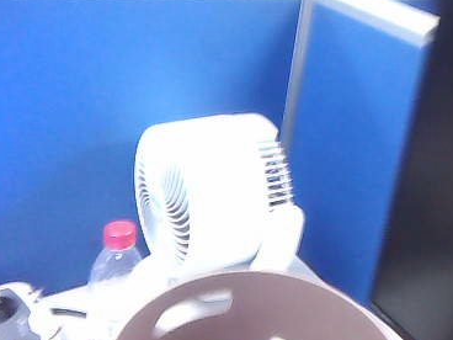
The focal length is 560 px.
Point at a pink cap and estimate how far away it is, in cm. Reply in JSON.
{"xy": [121, 230], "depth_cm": 62.3}
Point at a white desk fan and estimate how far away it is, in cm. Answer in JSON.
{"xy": [217, 206], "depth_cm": 66.2}
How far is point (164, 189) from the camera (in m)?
0.711
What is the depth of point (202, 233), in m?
0.657
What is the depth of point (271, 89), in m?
0.907
